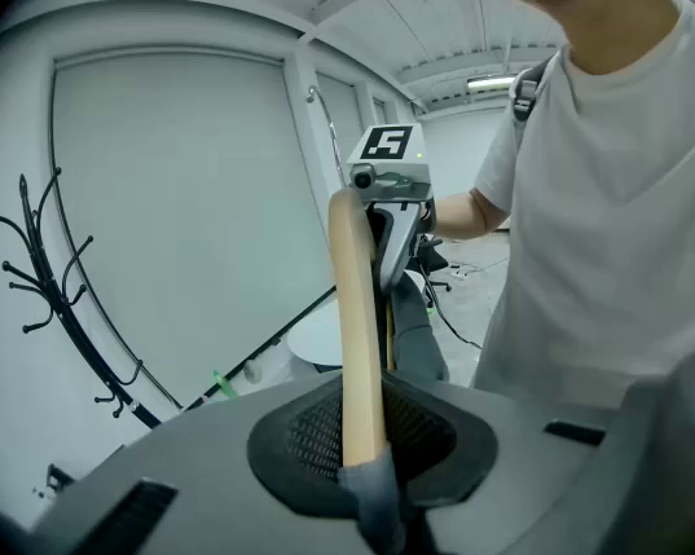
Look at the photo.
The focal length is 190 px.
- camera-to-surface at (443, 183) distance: 3.6 m.
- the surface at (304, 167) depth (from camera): 1.5 m.
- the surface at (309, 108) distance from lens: 1.2 m.
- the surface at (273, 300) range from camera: 1.4 m.
